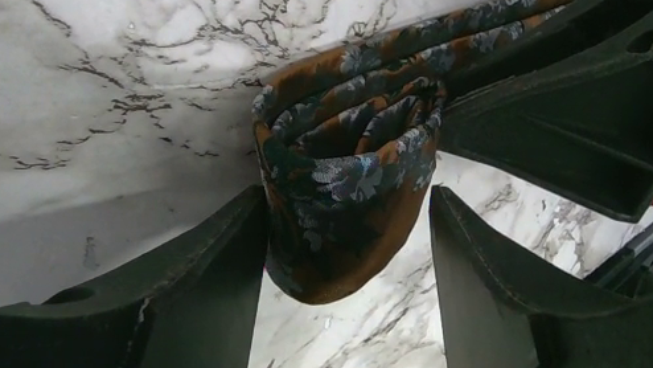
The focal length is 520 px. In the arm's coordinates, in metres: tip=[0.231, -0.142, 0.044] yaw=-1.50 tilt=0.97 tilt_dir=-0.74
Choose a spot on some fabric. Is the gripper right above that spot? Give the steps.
Fabric: at (349, 118)
Going straight down, the gripper lands at: (349, 197)
Offset right in the picture ≈ 0.020 m
Offset up in the picture ≈ 0.016 m
Picture right, in the arm's axes = (cos(yaw), sin(yaw)) = (cos(-1.50), sin(-1.50)) = (0.071, -0.997)
Picture up, in the arm's axes = (-sin(yaw), cos(yaw)) = (0.997, 0.071)
Move = offset right * picture right + offset up * picture up = 0.020 * (0.071, -0.997) + 0.016 * (0.997, 0.071) = (0.017, -0.019) m
Goal = tip + move = (0.231, -0.142) + (0.017, -0.019) = (0.248, -0.161) m
Length of the move = sqrt(0.017^2 + (-0.019)^2) = 0.025 m
Lined up (within 0.02 m)? 0.025 >= 0.02, so no
